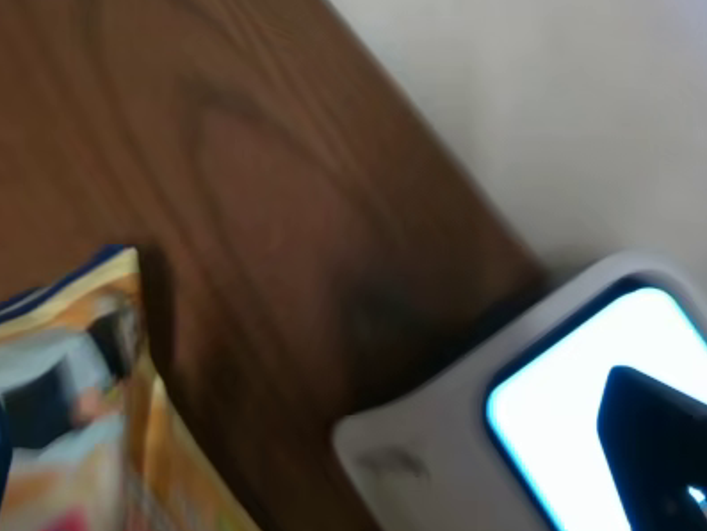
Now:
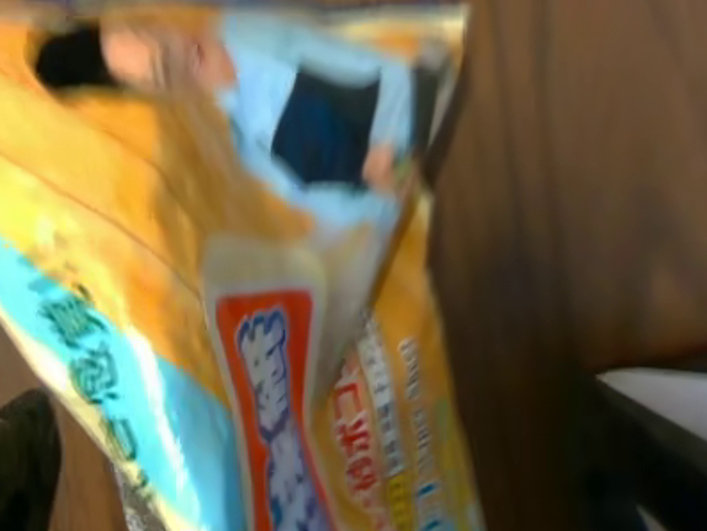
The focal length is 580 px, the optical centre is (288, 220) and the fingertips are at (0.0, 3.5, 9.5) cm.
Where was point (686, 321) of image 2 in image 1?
[396, 346]
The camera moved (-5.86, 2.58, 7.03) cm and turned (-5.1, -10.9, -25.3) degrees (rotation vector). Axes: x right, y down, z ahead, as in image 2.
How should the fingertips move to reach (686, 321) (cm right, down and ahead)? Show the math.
In image 1: (396, 346)
Lens distortion: small
Corrected for the turn = (396, 346) rotated by (5.1, 10.9, 25.3) degrees = (453, 358)
Parallax in x = 453 - 686 = -233 px
Pixels from centre = 453 - 288 = 165 px
Depth = (focal length * move right - pixels from centre * move ahead) / parallax = (580 * (-5.86) - 165 * 7.03) / (-233) = (-3398.8 - 1159.95) / (-233) = -4558.75 / (-233) = 19.6 cm
Right of the camera: about 13.6 cm
Down from the camera: about 3.5 cm
Offset = (right, down, depth) - fingertips = (13.6, 3.5, 19.6) - (0.0, 3.5, 9.5) = (13.6, 0.0, 10.1) cm
Would closing now pinch that exact spot? no
